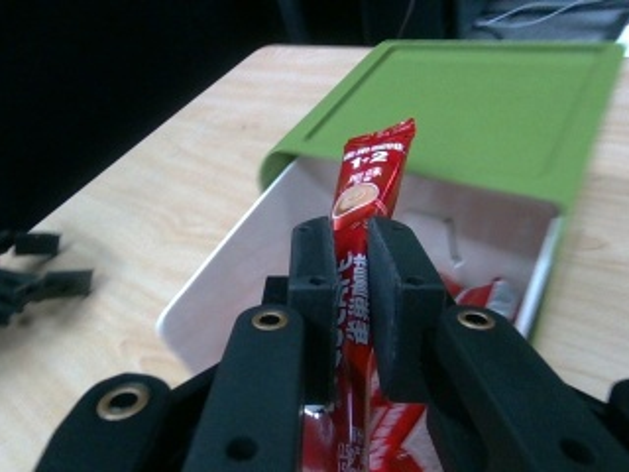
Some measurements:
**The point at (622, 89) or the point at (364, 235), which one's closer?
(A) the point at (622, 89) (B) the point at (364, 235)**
(B)

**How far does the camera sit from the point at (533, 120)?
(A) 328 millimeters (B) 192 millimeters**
(B)

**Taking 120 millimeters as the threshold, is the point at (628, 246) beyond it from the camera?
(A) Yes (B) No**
(A)

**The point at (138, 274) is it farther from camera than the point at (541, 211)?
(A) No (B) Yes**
(B)

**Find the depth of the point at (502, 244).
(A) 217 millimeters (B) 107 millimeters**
(A)

